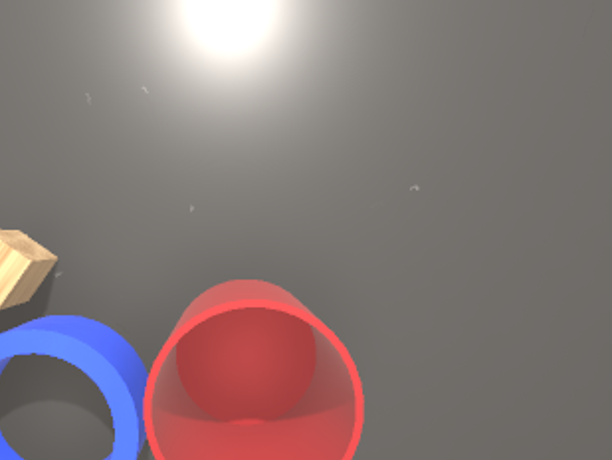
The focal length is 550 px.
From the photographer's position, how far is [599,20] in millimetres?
331

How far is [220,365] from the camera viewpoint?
0.295 metres

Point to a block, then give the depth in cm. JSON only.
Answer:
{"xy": [4, 268], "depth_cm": 24.4}

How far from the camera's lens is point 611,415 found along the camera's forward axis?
329mm

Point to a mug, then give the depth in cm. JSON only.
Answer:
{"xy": [248, 407], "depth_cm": 29.7}

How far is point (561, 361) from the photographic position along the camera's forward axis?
12.82 inches

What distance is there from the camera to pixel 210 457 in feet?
0.789

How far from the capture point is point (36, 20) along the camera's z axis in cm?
28.7

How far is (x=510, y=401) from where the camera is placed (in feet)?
1.054
